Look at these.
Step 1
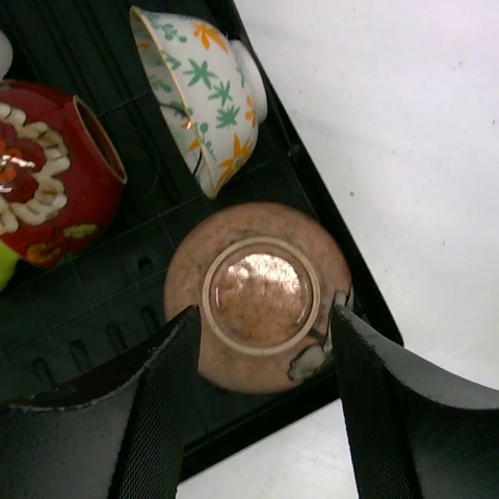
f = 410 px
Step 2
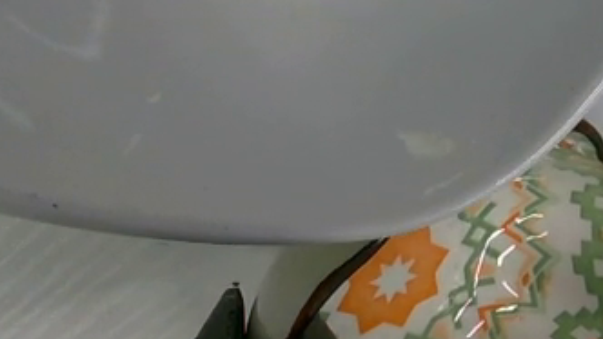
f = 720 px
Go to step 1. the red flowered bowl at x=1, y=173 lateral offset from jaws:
0.13m left
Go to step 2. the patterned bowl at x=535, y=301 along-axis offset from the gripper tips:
0.01m
